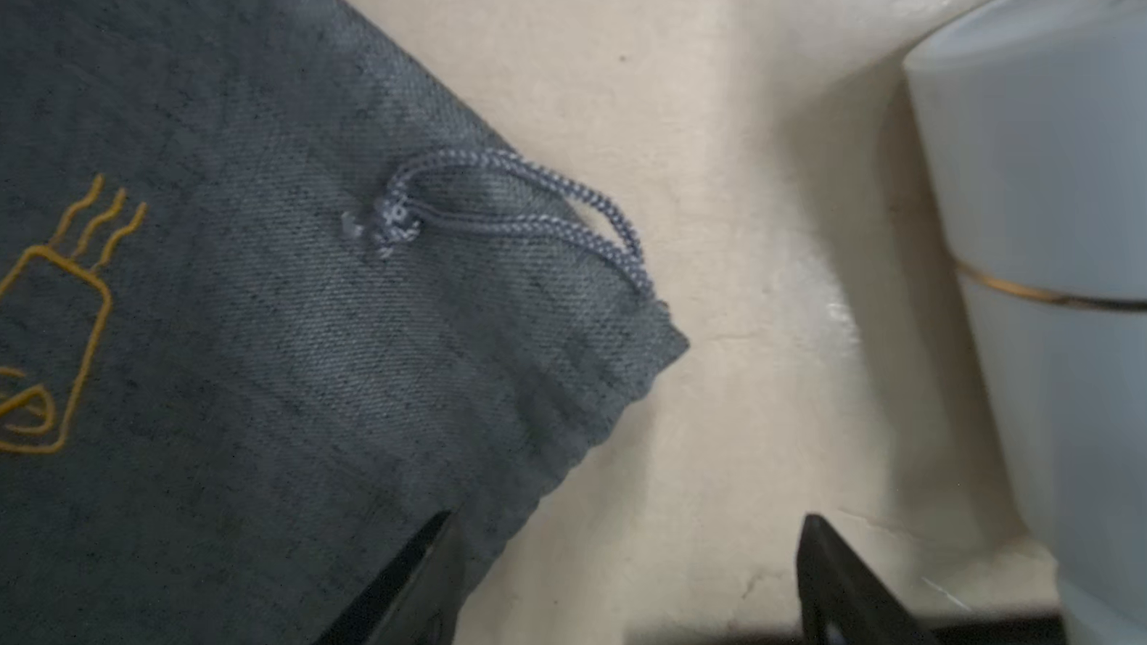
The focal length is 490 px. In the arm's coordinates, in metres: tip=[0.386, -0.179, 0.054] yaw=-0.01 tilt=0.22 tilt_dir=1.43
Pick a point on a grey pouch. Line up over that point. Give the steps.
Grey pouch: at (225, 294)
Going straight down, the gripper lands at: (630, 431)
Offset right in the image: about -0.092 m
Offset up in the image: about 0.039 m
Image right, in the arm's axes = (cos(yaw), sin(yaw)) = (cos(-0.01), sin(-0.01)) = (1.000, -0.010)
Image up, in the arm's axes = (-sin(yaw), cos(yaw)) = (0.010, 1.000)
Move = offset right * image right + offset up * image up = -0.092 * (1.000, -0.010) + 0.039 * (0.010, 1.000) = (-0.092, 0.040) m
Goal = tip + move = (0.386, -0.179) + (-0.092, 0.040) = (0.294, -0.139) m
Length of the move = sqrt((-0.092)^2 + 0.040^2) = 0.100 m
Lined up before the move (within 0.02 m)? 0.100 >= 0.02, so no
